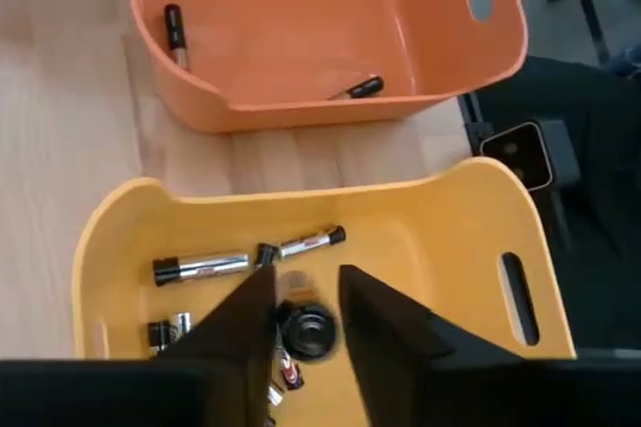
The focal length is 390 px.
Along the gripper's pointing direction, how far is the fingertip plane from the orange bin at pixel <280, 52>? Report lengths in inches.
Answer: 7.2 inches
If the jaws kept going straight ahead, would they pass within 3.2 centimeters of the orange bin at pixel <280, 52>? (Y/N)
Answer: N
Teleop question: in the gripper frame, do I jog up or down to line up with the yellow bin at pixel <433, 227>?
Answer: down
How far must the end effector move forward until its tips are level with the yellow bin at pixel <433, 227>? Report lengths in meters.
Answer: 0.125 meters
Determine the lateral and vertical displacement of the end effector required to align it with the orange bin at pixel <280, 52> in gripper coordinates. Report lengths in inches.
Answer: 0.3 inches to the left and 2.8 inches up
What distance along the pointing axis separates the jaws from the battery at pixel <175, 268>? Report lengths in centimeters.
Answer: 8.6 centimeters
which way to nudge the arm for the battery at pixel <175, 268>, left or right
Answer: left
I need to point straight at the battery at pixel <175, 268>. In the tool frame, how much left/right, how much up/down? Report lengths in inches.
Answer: 2.5 inches to the left and 1.6 inches down
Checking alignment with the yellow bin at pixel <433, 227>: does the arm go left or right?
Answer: right
